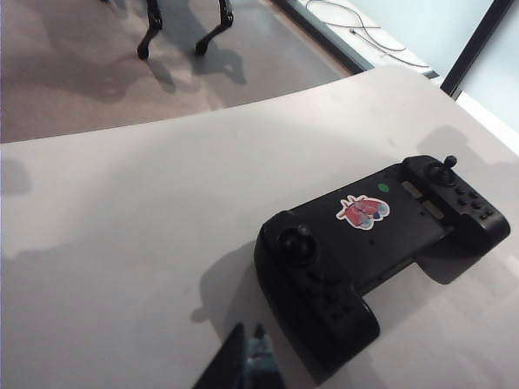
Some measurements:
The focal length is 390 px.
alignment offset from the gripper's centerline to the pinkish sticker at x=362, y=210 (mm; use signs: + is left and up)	-75, -112
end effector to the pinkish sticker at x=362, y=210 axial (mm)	229
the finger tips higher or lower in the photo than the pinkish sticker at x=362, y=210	lower
